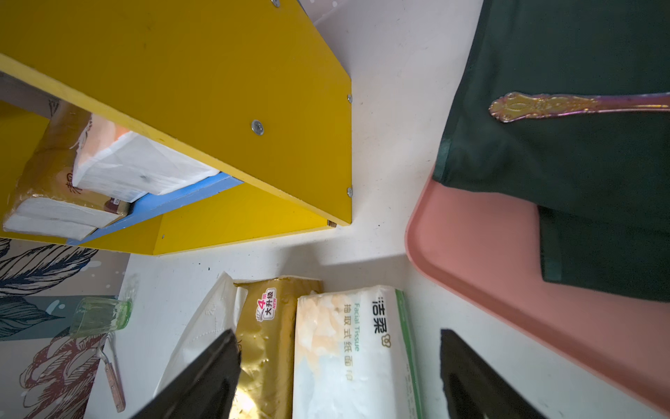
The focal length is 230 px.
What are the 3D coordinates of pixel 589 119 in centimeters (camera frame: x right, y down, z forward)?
(18.2, -5.9, 16.8)

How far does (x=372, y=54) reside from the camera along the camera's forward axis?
318 millimetres

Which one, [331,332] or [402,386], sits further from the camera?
[331,332]

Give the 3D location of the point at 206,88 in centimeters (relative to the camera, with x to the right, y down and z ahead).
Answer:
(-7.8, -6.6, 14.1)

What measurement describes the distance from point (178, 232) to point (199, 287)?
5.62 inches

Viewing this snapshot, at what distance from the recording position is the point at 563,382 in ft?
0.484

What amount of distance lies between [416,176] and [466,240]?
0.074 metres

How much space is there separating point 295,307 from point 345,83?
26.0 centimetres

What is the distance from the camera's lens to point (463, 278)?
7.45 inches

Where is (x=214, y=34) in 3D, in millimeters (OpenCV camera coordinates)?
(-78, -104, 151)

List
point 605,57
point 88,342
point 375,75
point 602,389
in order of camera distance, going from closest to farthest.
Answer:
1. point 602,389
2. point 605,57
3. point 375,75
4. point 88,342

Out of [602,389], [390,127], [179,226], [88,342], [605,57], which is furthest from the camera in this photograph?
[88,342]

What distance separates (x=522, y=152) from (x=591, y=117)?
0.157ft

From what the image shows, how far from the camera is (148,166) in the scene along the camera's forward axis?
155 mm

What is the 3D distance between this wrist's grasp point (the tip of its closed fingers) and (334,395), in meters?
0.100

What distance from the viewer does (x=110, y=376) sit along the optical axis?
0.467 metres

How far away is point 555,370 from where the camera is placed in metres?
0.151

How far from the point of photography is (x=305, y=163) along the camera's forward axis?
0.692 feet

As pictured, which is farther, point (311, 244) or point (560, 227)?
point (311, 244)

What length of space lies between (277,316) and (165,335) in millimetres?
364

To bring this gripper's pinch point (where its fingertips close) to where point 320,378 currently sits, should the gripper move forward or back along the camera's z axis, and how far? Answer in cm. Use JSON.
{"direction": "forward", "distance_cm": 7.9}

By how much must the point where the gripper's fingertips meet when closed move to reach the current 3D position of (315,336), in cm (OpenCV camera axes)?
(-1.6, 4.5, 9.2)

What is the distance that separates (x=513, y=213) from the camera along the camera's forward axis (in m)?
0.182

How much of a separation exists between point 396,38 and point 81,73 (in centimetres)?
31.5

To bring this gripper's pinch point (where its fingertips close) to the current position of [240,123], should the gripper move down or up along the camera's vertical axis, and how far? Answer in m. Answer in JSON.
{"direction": "up", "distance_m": 0.103}

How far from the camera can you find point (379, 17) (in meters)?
0.332

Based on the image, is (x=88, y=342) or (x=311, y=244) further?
(x=88, y=342)
